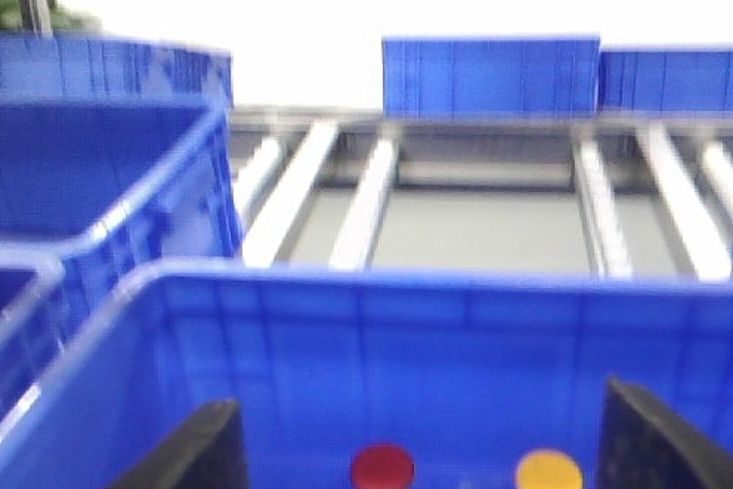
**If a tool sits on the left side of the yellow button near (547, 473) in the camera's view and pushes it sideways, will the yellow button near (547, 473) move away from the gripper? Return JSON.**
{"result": "yes"}

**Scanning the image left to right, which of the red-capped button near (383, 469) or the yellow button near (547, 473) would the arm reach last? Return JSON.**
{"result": "the yellow button"}

